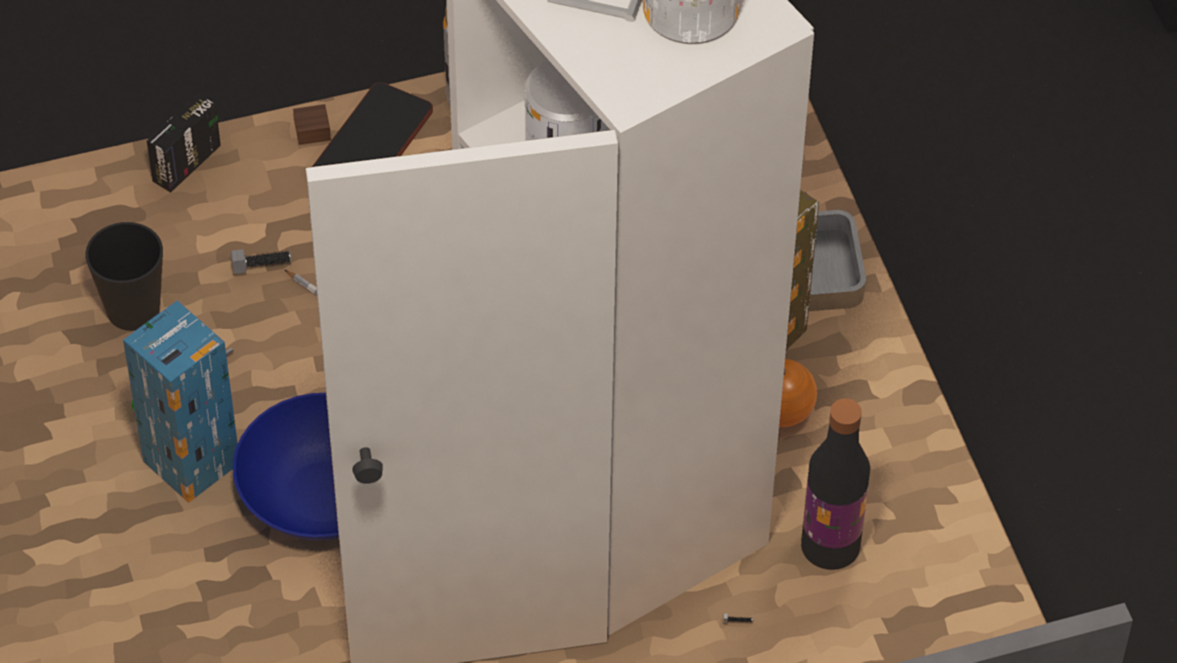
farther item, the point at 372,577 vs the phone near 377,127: The phone near 377,127
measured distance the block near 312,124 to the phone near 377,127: 0.07 metres
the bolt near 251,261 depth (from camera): 3.68 metres
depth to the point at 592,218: 2.88 metres
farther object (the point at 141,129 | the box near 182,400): The point at 141,129
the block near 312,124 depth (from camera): 3.79 metres
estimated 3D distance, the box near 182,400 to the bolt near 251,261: 0.33 metres
